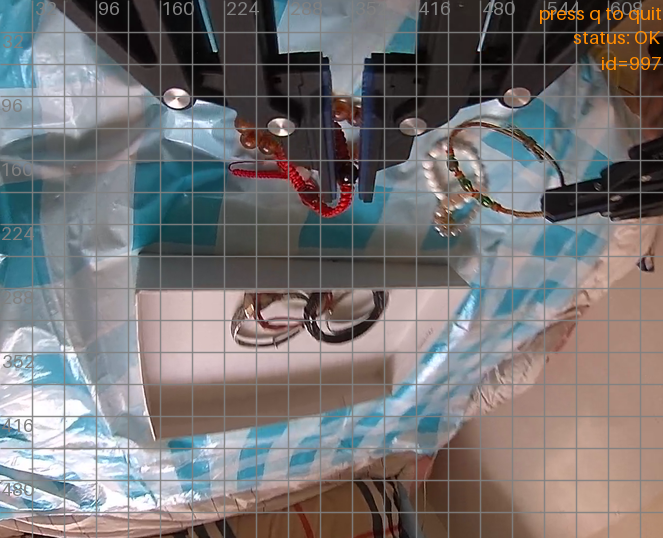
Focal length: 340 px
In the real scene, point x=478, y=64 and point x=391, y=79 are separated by 2.2 cm, point to point.
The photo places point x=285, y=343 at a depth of 29.6 cm.
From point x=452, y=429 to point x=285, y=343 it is 67.2 cm.
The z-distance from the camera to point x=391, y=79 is 6.6 cm.
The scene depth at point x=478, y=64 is 6.3 cm.
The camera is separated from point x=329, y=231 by 23.3 cm.
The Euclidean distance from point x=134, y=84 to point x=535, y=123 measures 25.7 cm.
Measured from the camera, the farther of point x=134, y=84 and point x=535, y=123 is point x=535, y=123.
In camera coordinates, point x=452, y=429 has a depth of 75.1 cm.
